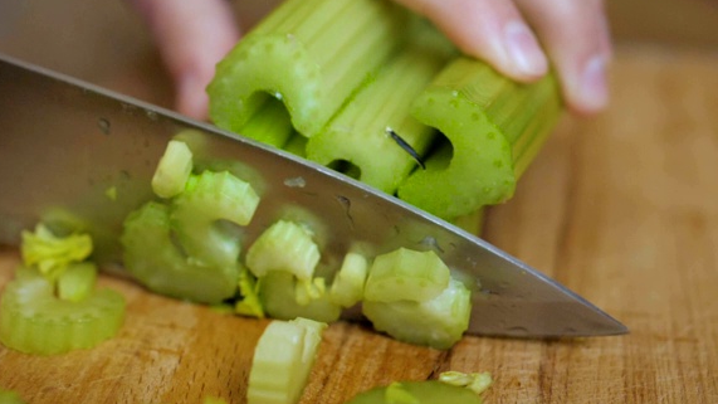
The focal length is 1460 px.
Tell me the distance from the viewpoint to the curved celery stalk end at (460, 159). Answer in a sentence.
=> The camera's distance to the curved celery stalk end at (460, 159) comes out to 33.0 centimeters.
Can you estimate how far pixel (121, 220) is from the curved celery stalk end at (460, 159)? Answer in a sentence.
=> The distance separating the curved celery stalk end at (460, 159) and pixel (121, 220) is roughly 8.7 centimeters.
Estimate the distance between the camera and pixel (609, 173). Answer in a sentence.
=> As far as I can tell, pixel (609, 173) is 43.5 centimeters from the camera.
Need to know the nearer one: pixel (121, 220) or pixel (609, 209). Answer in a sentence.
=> From the camera's viewpoint, the closer of pixel (121, 220) and pixel (609, 209) is pixel (121, 220).
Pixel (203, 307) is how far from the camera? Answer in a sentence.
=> In this image, the depth of pixel (203, 307) is roughly 35.8 centimeters.
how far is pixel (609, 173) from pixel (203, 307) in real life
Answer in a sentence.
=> The straight-line distance between pixel (203, 307) and pixel (609, 173) is 14.3 centimeters.
